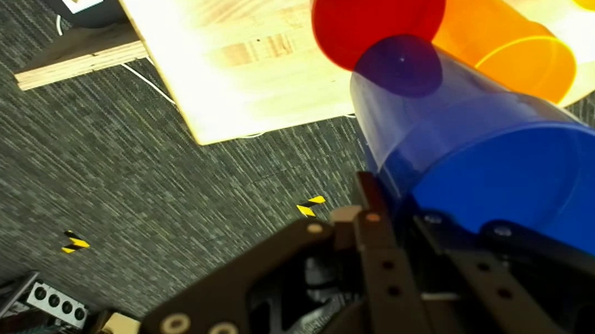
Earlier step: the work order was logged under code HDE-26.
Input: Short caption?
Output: Gripper with colorful plastic cups
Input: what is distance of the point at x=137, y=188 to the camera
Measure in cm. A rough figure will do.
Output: 203 centimeters
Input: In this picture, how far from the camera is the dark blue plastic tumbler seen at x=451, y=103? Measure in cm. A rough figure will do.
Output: 15 centimeters
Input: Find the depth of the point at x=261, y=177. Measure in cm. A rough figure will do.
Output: 201 centimeters
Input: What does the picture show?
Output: A black gripper is at a blue plastic cup, with red and orange cups by a light wooden surface above a grey carpet.
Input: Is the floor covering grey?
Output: Yes, the floor covering is dark grey.
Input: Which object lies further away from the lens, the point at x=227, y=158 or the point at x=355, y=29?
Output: the point at x=227, y=158
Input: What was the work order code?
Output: HDE-26
